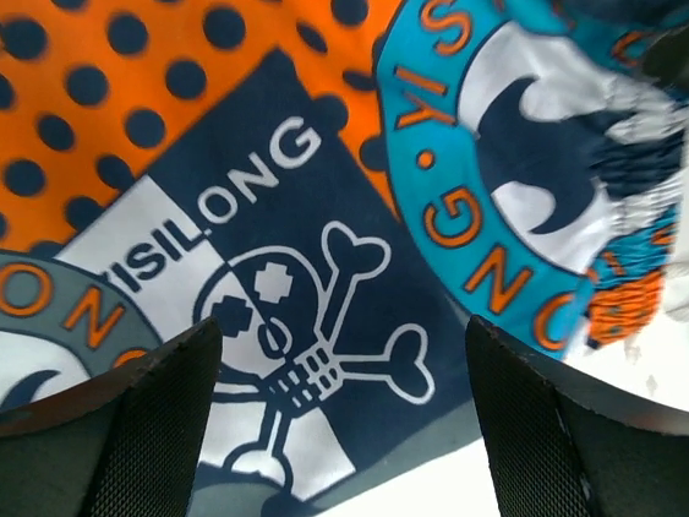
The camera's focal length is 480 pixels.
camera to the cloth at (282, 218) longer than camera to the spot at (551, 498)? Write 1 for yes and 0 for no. 1
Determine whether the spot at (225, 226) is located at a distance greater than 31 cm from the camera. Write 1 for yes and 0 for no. 0
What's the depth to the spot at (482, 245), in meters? 0.180 m
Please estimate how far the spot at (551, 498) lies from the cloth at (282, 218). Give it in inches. 4.8 in
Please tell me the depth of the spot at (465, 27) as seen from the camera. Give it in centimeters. 17.2 cm
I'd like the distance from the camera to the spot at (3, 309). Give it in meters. 0.172 m
